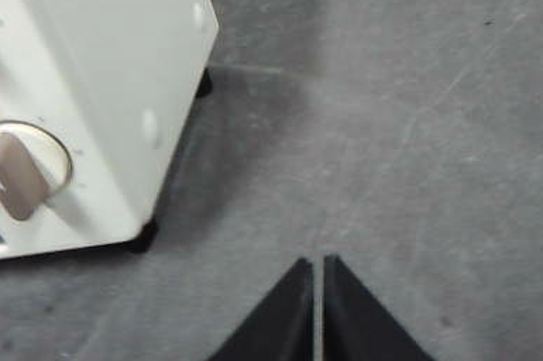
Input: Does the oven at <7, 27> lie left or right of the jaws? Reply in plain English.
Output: From what I can see, left.
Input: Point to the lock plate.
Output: This photo doesn't show any lock plate.
